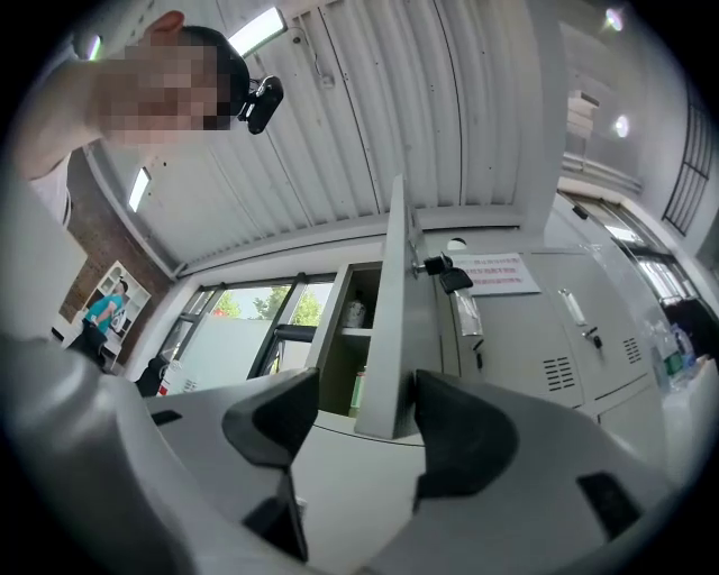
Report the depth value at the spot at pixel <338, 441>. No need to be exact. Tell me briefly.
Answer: The spot at pixel <338, 441> is at a depth of 24 centimetres.
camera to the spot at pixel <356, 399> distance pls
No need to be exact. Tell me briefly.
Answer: Seen from the camera, the spot at pixel <356, 399> lies at a depth of 35 centimetres.
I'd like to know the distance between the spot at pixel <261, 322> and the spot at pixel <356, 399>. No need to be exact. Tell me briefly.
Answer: The distance from the spot at pixel <261, 322> to the spot at pixel <356, 399> is 169 centimetres.
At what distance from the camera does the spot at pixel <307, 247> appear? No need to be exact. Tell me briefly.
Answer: Measured from the camera, the spot at pixel <307, 247> is 164 centimetres away.
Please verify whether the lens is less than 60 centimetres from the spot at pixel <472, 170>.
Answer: No.
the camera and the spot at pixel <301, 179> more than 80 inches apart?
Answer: No.
